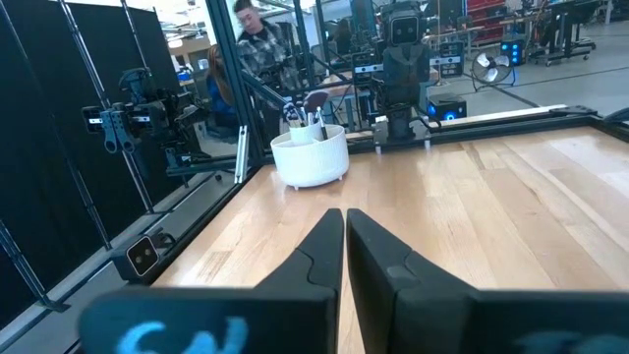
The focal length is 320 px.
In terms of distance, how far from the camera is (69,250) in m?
1.966

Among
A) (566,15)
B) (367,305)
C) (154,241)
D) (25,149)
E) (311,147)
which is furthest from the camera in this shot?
(566,15)

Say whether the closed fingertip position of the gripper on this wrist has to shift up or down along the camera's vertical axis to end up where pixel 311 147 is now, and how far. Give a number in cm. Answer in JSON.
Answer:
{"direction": "up", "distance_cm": 6.9}

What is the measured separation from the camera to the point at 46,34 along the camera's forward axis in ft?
6.612

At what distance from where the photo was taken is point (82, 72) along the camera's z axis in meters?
2.224

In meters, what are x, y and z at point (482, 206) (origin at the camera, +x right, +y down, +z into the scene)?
(0.236, 0.042, 0.446)

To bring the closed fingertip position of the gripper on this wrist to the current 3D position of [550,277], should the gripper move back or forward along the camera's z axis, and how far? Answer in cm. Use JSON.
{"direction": "forward", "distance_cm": 19.5}

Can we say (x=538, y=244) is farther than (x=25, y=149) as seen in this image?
No

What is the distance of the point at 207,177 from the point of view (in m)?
0.807

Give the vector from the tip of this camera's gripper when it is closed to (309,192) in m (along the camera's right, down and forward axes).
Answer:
(-0.019, 0.012, 0.503)

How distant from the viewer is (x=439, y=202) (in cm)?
48.1

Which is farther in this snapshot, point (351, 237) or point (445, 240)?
point (445, 240)

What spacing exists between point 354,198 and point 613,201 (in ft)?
1.120

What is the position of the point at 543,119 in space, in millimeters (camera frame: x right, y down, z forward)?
(495, -122, 683)

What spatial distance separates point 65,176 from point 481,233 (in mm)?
2390

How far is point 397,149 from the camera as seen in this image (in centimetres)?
72.9

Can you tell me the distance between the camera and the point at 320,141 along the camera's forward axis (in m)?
0.620

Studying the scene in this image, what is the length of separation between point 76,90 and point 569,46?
5465 millimetres

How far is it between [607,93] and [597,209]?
12.200 ft

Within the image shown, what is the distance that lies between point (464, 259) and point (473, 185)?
191 mm

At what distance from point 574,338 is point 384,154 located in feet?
2.299

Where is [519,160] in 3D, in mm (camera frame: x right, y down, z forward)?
(358, -27, 552)

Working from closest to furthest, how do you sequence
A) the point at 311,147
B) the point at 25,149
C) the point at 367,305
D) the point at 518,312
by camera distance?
the point at 518,312 < the point at 367,305 < the point at 311,147 < the point at 25,149

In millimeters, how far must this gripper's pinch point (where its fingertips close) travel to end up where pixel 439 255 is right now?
302

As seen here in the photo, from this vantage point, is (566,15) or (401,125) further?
(566,15)

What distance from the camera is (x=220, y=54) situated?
711 millimetres

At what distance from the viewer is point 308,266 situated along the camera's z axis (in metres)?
0.068
